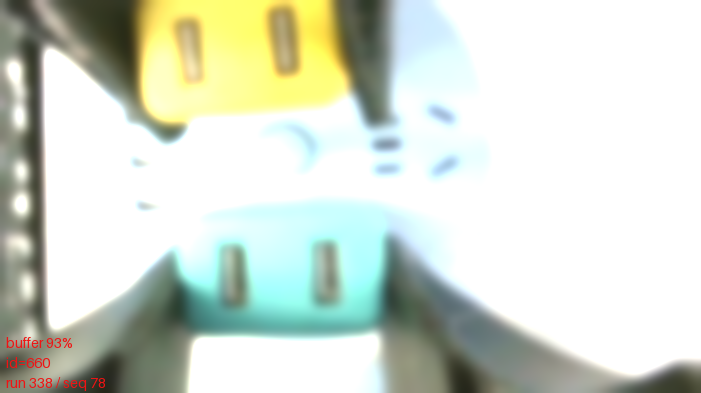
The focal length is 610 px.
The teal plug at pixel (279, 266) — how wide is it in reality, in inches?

1.0

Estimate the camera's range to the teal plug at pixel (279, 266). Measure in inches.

4.6

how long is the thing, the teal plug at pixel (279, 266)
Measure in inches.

1.5

